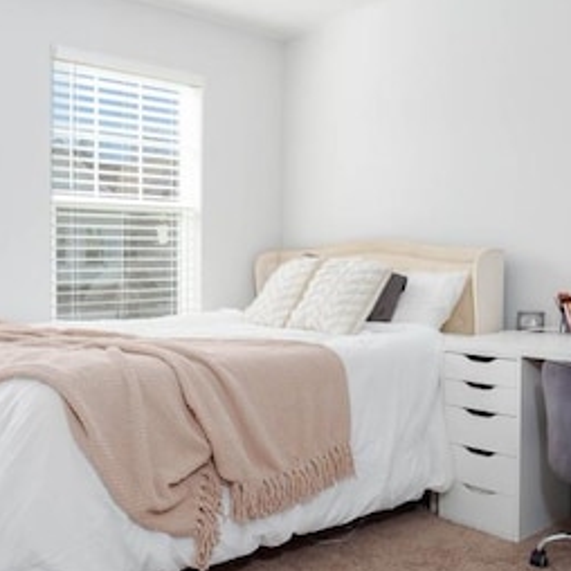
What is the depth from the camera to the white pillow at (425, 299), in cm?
338.1
